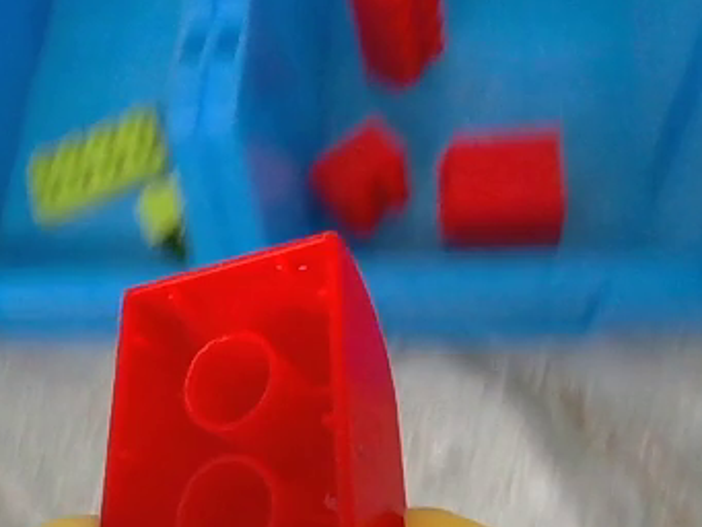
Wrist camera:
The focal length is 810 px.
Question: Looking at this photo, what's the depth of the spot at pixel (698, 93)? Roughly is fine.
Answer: 0.25 m

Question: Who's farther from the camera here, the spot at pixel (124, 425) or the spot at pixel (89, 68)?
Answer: the spot at pixel (89, 68)

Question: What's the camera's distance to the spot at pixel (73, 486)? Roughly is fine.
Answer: 0.30 m

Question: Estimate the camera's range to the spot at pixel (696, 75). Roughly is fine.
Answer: 0.25 m

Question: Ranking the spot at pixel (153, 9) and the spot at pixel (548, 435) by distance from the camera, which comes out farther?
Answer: the spot at pixel (153, 9)

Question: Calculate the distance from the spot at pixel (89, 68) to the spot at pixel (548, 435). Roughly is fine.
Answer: 0.27 m

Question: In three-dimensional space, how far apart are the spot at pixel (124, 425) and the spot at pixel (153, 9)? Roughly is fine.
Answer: 0.35 m

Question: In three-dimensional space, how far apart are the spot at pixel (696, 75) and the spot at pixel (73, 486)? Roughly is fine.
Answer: 0.26 m

